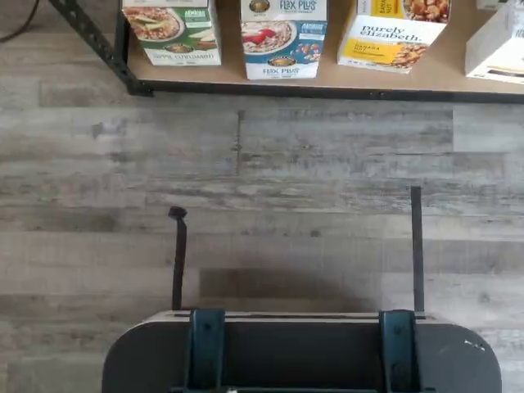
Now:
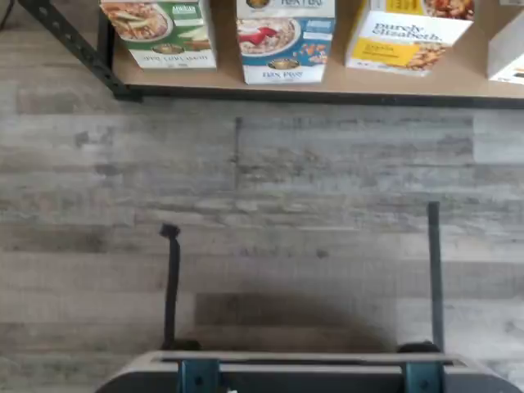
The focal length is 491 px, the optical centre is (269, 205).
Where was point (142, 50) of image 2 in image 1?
[156, 49]
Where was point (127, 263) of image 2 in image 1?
[139, 241]
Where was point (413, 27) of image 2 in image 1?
[396, 29]
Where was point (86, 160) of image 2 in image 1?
[101, 149]
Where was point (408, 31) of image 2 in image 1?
[391, 32]
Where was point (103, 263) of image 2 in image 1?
[117, 241]
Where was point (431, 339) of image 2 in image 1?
[413, 308]
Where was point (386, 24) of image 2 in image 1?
[372, 26]
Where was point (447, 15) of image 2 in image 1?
[424, 18]
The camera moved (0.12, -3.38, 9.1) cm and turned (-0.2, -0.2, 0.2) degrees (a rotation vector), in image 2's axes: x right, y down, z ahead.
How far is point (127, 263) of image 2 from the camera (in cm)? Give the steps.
Same point in image 1: (139, 241)
Lens distortion: small
Corrected for the turn = (139, 241) rotated by (0.2, 0.2, -0.2) degrees = (141, 240)
Shift in y = 240 - 263 = -23 px
Pixels from centre = 240 - 205 = 35 px
Depth = (focal length * move down - pixels from centre * move ahead) / shift = (491 * (-3.38) - 35 * 9.1) / (-23) = (-1659.58 - 318.5) / (-23) = -1978.08 / (-23) = 86.0 cm
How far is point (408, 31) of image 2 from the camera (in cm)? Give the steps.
Same point in image 1: (391, 32)
Lens distortion: small
Corrected for the turn = (391, 32) rotated by (0.2, 0.2, -0.2) degrees = (392, 29)
Shift in x = 392 - 408 = -16 px
Pixels from centre = 392 - 269 = 123 px
Depth = (focal length * move right - pixels from centre * move ahead) / shift = (491 * 0.12 - 123 * 9.1) / (-16) = (58.92 - 1119.3) / (-16) = -1060.38 / (-16) = 66.3 cm
